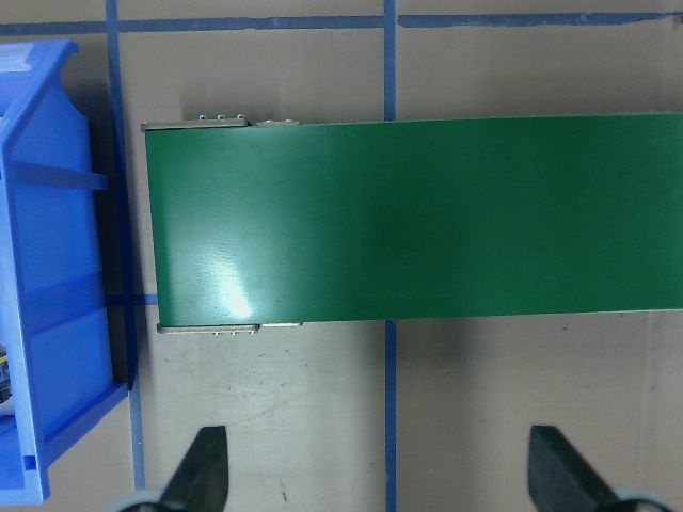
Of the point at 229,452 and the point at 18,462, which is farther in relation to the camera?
the point at 229,452

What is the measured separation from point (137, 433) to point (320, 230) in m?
0.274

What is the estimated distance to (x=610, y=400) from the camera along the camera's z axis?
1.525ft

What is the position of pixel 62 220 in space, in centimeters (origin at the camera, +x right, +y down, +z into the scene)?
(-21.7, -2.9, 38.1)

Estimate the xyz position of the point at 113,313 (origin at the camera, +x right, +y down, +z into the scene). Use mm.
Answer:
(-212, 51, 456)

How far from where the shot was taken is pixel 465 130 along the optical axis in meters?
0.370

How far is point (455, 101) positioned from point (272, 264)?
214mm

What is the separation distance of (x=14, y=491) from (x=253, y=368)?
198mm

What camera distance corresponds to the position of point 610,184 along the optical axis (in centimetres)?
37.6

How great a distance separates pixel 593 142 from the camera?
372 millimetres

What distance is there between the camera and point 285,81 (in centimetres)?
43.2

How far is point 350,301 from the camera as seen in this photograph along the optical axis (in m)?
0.383

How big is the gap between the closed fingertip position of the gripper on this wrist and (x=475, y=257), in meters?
0.244

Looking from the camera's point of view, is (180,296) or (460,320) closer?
(180,296)

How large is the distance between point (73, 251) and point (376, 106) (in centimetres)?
27.9

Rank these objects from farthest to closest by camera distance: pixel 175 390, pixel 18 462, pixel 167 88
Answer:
1. pixel 175 390
2. pixel 167 88
3. pixel 18 462

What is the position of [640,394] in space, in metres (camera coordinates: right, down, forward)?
(0.279, 0.128, 0.464)

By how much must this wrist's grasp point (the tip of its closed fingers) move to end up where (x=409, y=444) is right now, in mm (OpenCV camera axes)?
(49, 119, 310)

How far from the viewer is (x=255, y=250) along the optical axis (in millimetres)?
380

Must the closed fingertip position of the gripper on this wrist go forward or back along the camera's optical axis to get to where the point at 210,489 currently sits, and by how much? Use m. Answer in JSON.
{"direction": "back", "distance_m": 0.033}

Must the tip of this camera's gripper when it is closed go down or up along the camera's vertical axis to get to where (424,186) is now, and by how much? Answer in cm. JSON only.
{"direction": "up", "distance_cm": 11.2}

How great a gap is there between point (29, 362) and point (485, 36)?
1.414ft

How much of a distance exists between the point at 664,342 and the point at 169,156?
465 millimetres

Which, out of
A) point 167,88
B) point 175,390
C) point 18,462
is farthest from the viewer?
point 175,390

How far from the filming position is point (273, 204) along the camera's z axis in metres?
0.377

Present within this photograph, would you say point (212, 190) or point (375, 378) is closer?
point (212, 190)

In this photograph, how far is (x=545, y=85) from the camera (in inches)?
17.01
